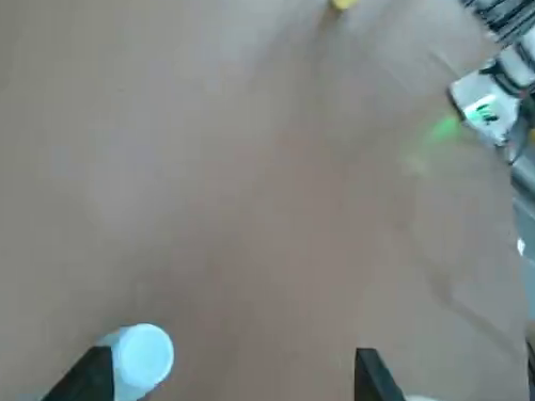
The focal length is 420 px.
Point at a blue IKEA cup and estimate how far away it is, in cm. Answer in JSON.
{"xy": [132, 362], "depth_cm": 37.2}
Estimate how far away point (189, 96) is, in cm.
66.2
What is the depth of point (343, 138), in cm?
82.1
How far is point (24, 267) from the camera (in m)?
0.438
